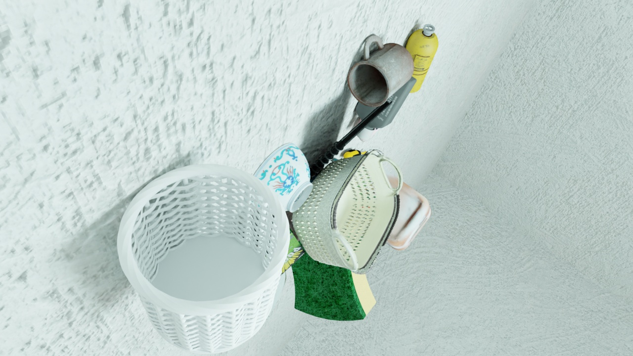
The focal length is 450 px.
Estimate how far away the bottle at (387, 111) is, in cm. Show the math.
Opposite edges: (358, 118), (416, 80)
Real size ≈ 15.2 cm
Size in pixels = sqrt((416 - 358)^2 + (118 - 80)^2) = 69 px
Depth = focal length * real size / size in pixels = 450 * 15.2 / 69 = 99.1 cm
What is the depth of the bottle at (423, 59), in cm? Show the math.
Opposite edges: (434, 32), (410, 92)
Real size ≈ 14.9 cm
Size in pixels = sqrt((434 - 410)^2 + (92 - 32)^2) = 65 px
Depth = focal length * real size / size in pixels = 450 * 14.9 / 65 = 103.2 cm
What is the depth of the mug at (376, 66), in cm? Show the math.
Opposite edges: (396, 43), (363, 104)
Real size ≈ 13.2 cm
Size in pixels = sqrt((396 - 363)^2 + (104 - 43)^2) = 69 px
Depth = focal length * real size / size in pixels = 450 * 13.2 / 69 = 86.1 cm
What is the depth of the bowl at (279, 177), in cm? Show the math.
Opposite edges: (270, 154), (308, 197)
Real size ≈ 10.6 cm
Size in pixels = sqrt((308 - 270)^2 + (197 - 154)^2) = 57 px
Depth = focal length * real size / size in pixels = 450 * 10.6 / 57 = 83.7 cm
